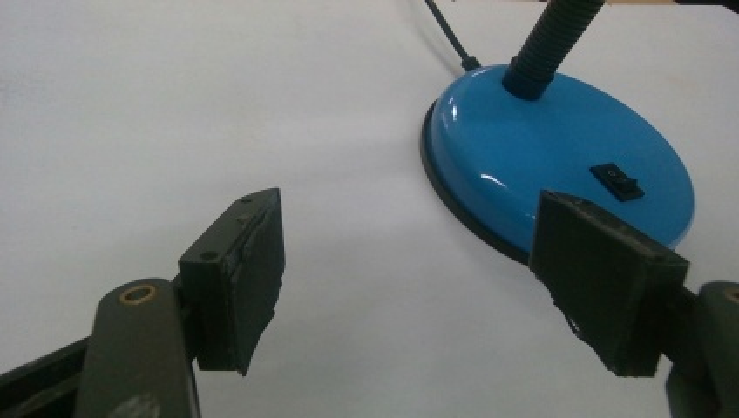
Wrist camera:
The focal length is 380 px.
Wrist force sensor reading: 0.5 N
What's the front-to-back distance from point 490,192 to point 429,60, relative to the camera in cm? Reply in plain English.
My estimate is 10.2 cm.
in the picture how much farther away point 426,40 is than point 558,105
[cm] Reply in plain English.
Point 426,40 is 7.3 cm farther back.
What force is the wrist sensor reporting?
The wrist sensor is reporting a force of 0.5 N.
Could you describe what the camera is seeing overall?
Two dark gripper fingers reach in from the bottom corners over a plain whitish surface. Beyond them, toward the upper right, is a shiny blue round base with a black rocker switch, a ribbed black neck and a cable, which looks like part of a desk lamp.
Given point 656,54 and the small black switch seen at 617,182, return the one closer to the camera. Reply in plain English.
The small black switch seen at 617,182, by the look of it.
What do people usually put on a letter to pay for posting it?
A postage stamp
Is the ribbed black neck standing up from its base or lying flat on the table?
Standing up
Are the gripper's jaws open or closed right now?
Open
